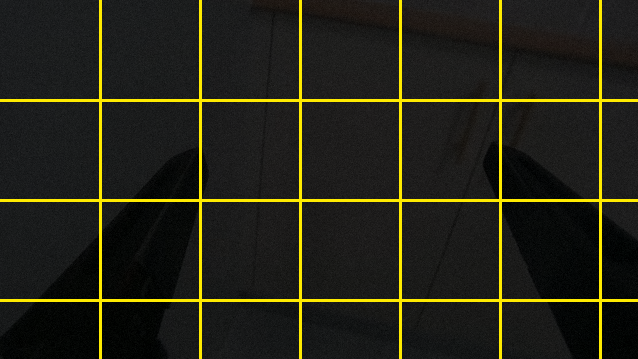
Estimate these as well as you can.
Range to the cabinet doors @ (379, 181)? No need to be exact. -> about 71 centimeters
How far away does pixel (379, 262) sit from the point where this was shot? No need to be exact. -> about 80 centimeters
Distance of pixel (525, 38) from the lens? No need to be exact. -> about 56 centimeters
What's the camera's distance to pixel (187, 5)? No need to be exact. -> about 44 centimeters
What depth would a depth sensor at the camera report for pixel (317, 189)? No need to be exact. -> about 73 centimeters
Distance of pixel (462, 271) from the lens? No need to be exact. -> about 78 centimeters
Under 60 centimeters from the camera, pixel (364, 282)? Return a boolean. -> false
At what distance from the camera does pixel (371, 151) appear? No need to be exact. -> about 68 centimeters
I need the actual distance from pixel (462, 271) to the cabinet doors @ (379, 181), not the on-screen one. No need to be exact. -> about 27 centimeters
